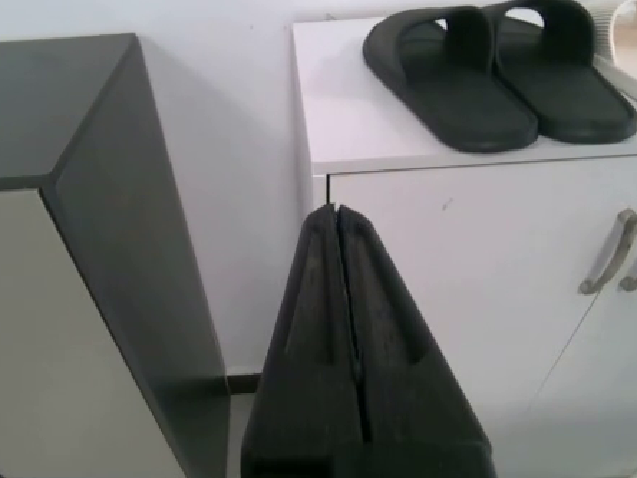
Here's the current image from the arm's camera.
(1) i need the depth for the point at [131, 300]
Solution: 38.1 centimeters
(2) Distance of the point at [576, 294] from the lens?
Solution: 35.4 centimeters
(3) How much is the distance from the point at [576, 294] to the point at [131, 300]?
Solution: 34.8 centimeters
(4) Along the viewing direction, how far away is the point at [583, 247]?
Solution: 31.7 centimeters
